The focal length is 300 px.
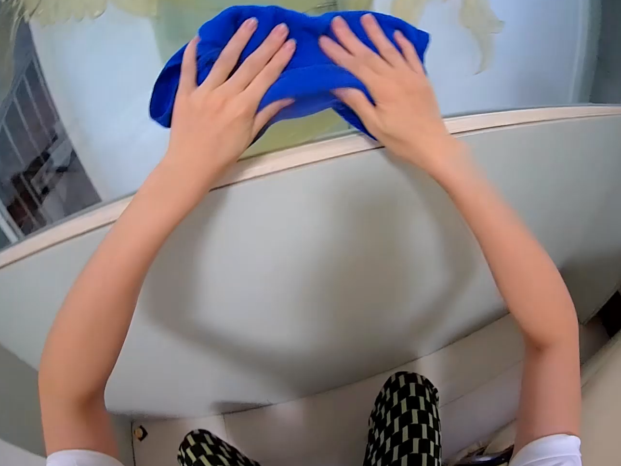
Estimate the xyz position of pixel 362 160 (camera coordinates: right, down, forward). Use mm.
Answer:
(59, -82, 326)

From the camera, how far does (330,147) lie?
12.40 inches

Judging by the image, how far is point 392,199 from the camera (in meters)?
0.368

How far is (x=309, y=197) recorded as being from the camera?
33.9 centimetres

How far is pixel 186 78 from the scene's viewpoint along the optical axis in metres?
0.220

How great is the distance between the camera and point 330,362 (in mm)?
724

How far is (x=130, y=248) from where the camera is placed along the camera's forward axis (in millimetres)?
205

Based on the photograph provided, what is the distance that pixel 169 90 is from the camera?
0.725ft

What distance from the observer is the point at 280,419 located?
799 millimetres

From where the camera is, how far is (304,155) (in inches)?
12.36

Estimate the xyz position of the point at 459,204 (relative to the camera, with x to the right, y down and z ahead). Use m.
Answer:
(0.140, -0.026, 0.255)

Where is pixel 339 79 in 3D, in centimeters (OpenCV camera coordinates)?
(2.5, -13.6, 23.8)
